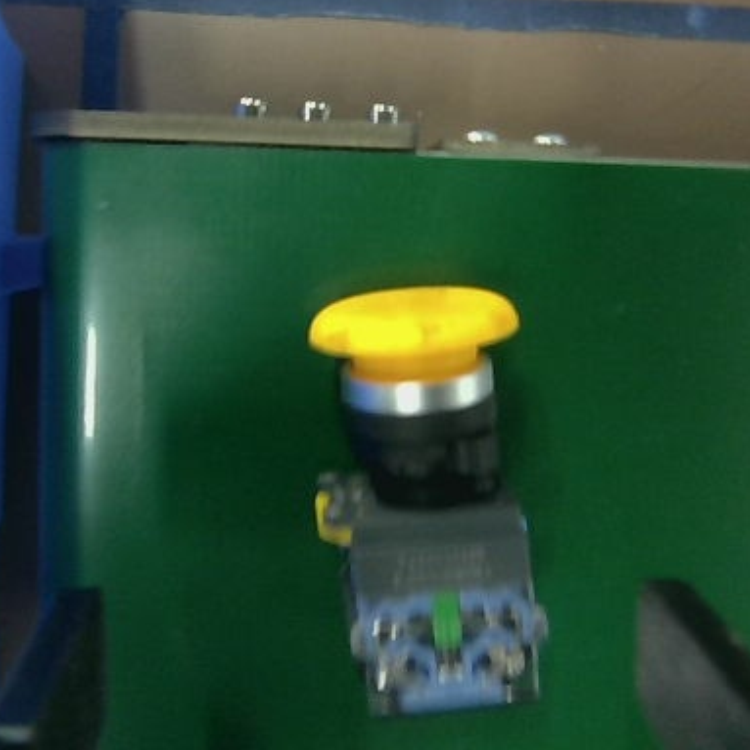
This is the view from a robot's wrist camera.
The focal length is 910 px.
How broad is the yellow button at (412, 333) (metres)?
The yellow button at (412, 333): about 0.019 metres.
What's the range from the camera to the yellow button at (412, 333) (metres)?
Close to 0.179 metres.
